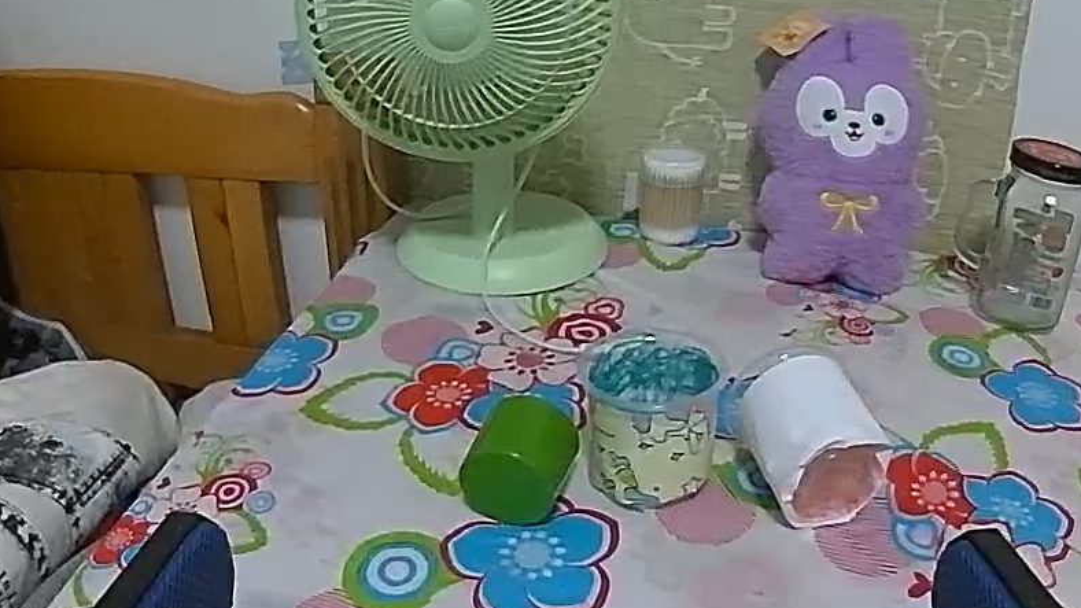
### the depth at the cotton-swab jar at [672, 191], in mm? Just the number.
727

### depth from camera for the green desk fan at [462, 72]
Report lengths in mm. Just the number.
535

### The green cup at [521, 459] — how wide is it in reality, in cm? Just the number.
4.9

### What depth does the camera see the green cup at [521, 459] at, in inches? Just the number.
15.9

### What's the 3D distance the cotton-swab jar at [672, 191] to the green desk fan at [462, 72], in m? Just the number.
0.255

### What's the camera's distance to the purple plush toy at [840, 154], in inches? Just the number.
25.1

